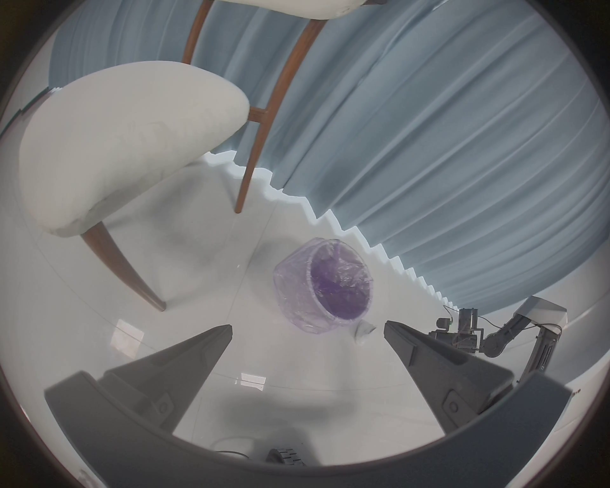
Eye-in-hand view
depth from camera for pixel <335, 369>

About 53.2 cm.

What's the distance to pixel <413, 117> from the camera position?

About 37.2 cm.

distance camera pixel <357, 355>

About 60.8 cm.

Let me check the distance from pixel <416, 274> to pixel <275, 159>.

About 129.8 cm.

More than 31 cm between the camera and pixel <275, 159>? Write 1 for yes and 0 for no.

1

